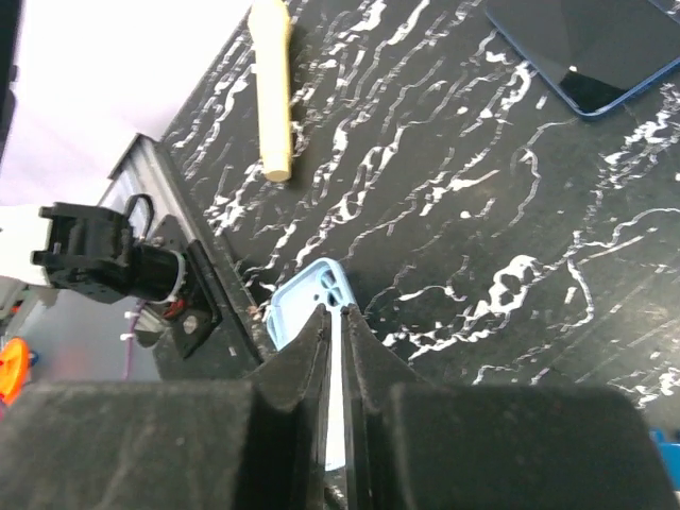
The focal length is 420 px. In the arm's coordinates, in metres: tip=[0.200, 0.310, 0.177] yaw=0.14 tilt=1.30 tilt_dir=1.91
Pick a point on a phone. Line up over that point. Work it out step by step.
Phone: at (600, 50)
Spot straight below the gripper: (482, 363)
Error right in the picture ≈ 0.109 m
Error up in the picture ≈ 0.195 m
Picture right, in the arm's axes = (cos(yaw), sin(yaw)) = (cos(0.14), sin(0.14)) = (0.990, 0.140)
Picture up, in the arm's axes = (-sin(yaw), cos(yaw)) = (-0.140, 0.990)
Move = error right × picture right + error up × picture up = 0.109 × (0.990, 0.140) + 0.195 × (-0.140, 0.990) = (0.081, 0.208) m
Goal = tip + move = (0.200, 0.310) + (0.081, 0.208) = (0.281, 0.518) m
Distance to move = √(0.081² + 0.208²) = 0.223 m
Already lined up (within 0.02 m)? 0.223 ≥ 0.02, so no
